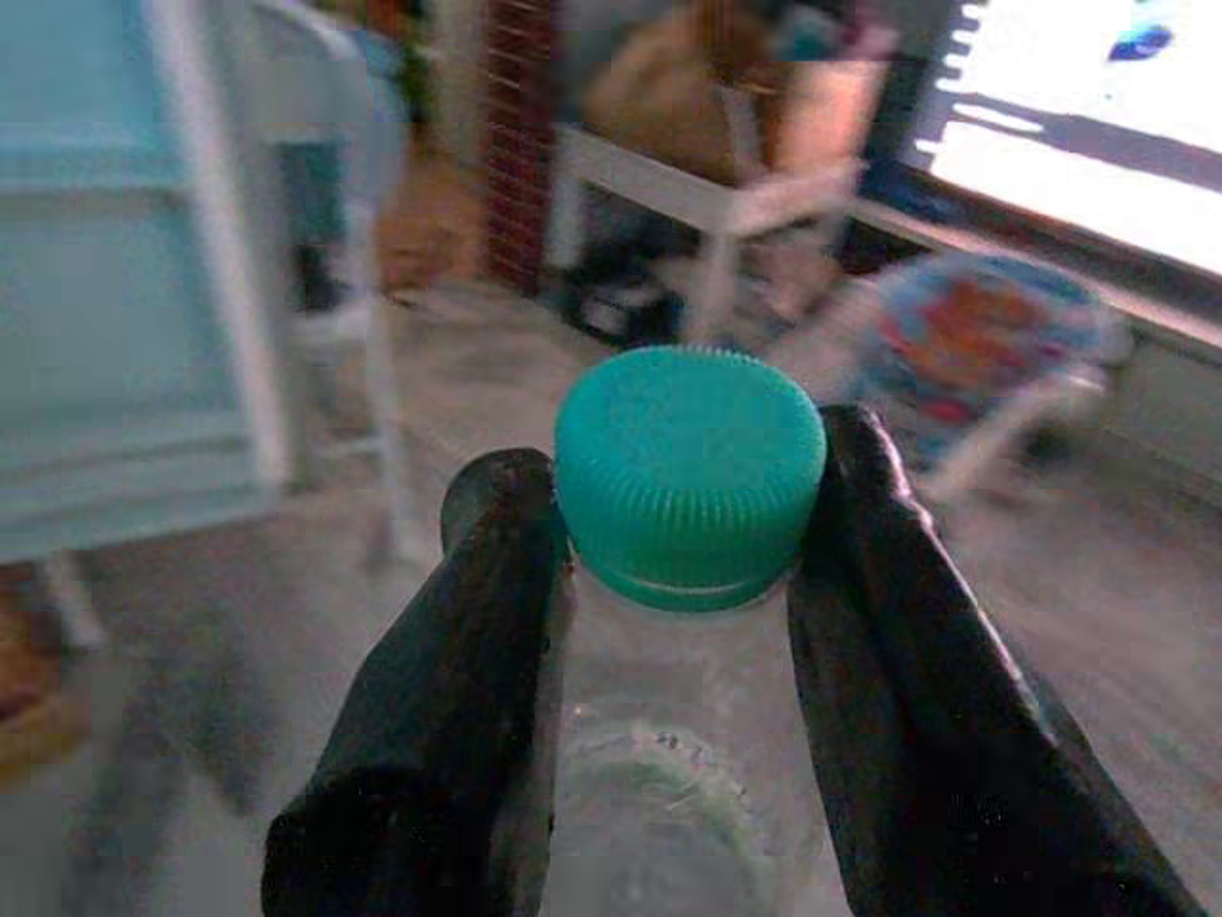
From the lens, the green cap is about 76 millimeters away.
The estimated width of the green cap is 27 millimeters.
